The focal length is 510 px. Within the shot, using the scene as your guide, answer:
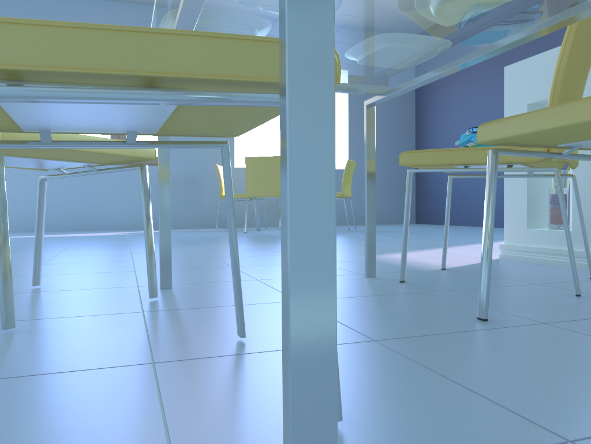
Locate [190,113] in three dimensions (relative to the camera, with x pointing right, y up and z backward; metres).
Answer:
(-0.13, 0.13, -0.62)

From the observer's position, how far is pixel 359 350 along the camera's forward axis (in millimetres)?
789

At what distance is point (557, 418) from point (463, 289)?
852mm

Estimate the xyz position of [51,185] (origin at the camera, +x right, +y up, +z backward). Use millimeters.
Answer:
(-2595, 383, -5435)

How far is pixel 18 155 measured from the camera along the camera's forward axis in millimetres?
1083

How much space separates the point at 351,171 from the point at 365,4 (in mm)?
4326

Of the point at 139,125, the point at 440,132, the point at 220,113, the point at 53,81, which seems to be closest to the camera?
the point at 53,81

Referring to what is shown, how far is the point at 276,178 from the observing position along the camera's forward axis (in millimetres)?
4691

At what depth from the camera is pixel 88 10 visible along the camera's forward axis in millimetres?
5516

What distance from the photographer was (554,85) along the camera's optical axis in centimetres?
126

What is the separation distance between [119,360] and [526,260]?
5.67ft

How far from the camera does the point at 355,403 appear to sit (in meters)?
0.57

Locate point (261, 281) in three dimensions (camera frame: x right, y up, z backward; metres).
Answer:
(-0.10, -0.18, -1.55)

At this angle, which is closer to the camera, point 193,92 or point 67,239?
point 193,92

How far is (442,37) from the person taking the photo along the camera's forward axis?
1085 mm

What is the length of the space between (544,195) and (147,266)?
63.0 inches

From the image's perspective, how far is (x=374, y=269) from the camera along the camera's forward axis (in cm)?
162

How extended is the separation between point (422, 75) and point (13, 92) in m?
1.07

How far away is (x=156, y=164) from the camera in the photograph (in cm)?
585

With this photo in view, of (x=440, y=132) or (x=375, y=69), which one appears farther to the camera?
(x=440, y=132)

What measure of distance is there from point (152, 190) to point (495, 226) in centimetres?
376

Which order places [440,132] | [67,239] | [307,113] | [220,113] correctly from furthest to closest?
[440,132] > [67,239] > [220,113] > [307,113]

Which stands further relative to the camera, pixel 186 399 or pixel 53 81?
pixel 186 399
